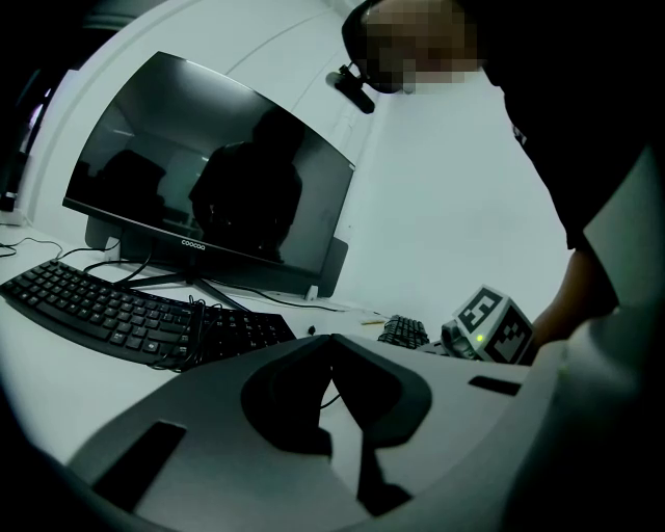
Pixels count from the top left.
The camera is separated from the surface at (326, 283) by 0.615 m.
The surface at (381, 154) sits 0.920 m from the camera.
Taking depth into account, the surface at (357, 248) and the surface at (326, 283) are 0.371 m apart.
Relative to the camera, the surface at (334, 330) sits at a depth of 0.379 m.
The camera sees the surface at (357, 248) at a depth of 0.901 m.
